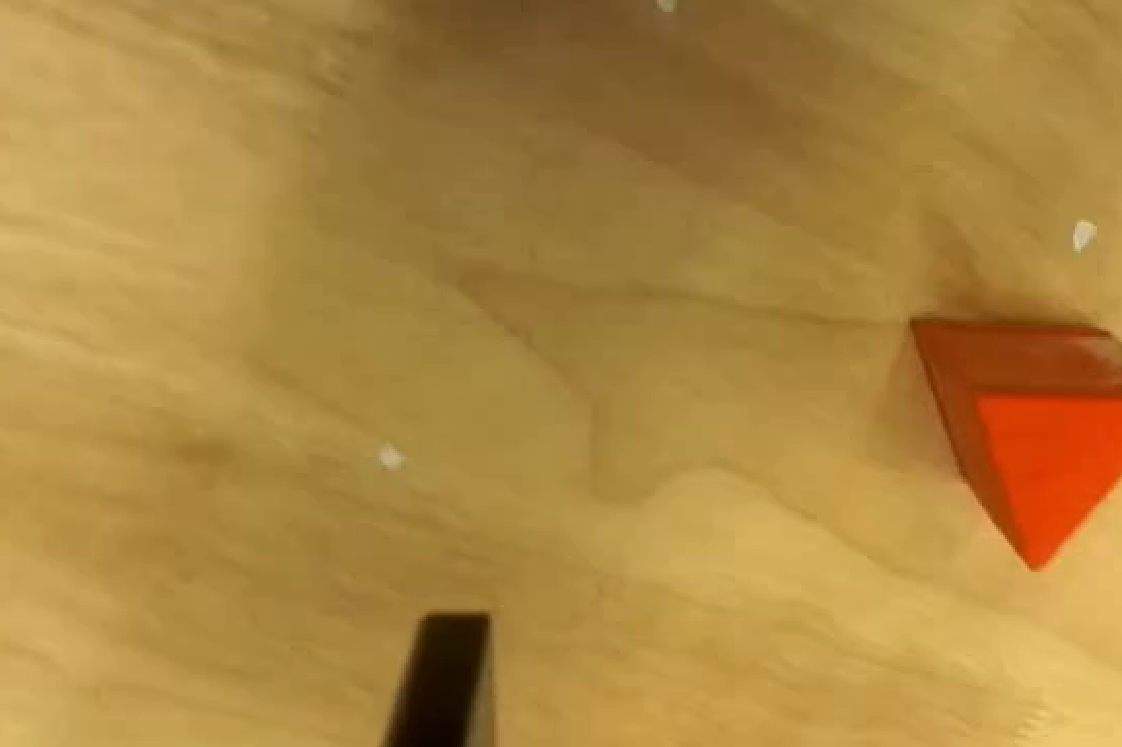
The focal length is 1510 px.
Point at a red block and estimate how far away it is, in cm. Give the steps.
Position in the image: (1053, 402)
Edges: (934, 321), (1111, 488)
Apparent size = sqrt((1111 - 934)^2 + (488 - 321)^2) = 243 px
Physical size ≈ 5.2 cm
Depth = focal length * physical size / apparent size = 1510 * 5.2 / 243 = 32.3 cm
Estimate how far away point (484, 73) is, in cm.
28.3
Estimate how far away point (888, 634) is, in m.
0.366
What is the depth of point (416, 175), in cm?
29.0
